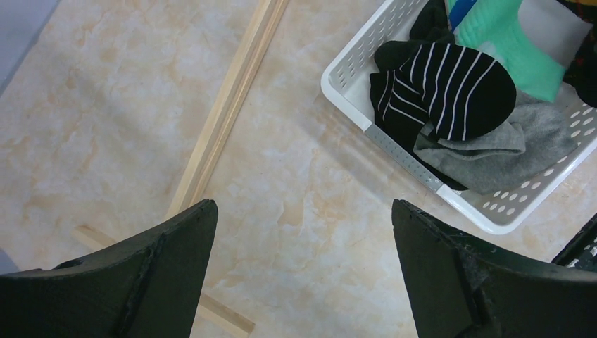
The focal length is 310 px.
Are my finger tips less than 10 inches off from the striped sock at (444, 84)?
Yes

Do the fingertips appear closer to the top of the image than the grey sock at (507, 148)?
No

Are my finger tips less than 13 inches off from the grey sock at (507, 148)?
Yes

